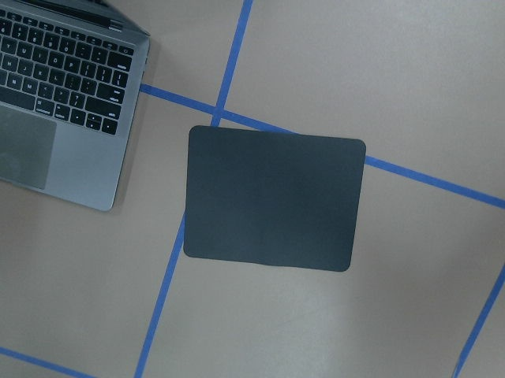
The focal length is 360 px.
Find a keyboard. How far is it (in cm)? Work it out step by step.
Position in the image: (64, 74)
Opposite edges: (45, 114), (70, 30)
Apparent size = sqrt((70 - 45)^2 + (114 - 30)^2) = 88 px
Actual size ≈ 10.1 cm
Distance = focal length * actual size / apparent size = 360 * 10.1 / 88 = 41.3 cm
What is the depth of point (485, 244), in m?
0.440
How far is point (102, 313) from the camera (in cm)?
47.8
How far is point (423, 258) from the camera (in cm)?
44.7
